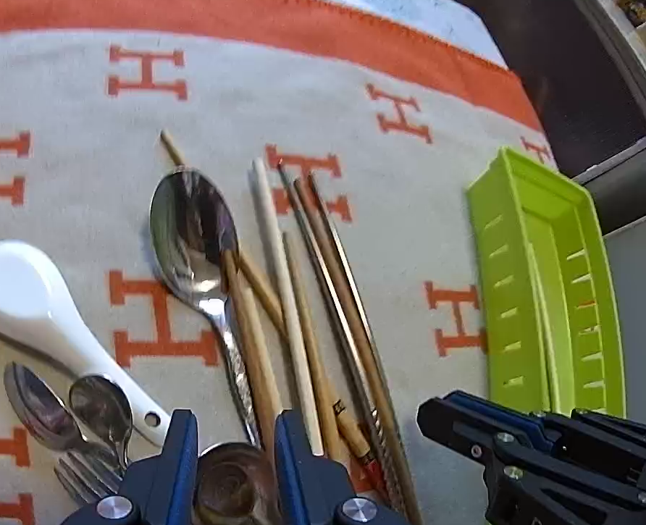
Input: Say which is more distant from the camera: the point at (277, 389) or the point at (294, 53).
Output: point at (294, 53)
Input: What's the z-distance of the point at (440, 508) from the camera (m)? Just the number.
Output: 0.220
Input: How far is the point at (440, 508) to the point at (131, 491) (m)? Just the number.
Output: 0.206
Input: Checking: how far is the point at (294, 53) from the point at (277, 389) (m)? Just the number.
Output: 0.223
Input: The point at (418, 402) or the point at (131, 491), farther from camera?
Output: point at (418, 402)
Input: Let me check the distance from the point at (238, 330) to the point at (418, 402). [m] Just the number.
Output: 0.109
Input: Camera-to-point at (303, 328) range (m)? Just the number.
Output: 0.216
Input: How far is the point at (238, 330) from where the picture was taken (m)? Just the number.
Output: 0.202
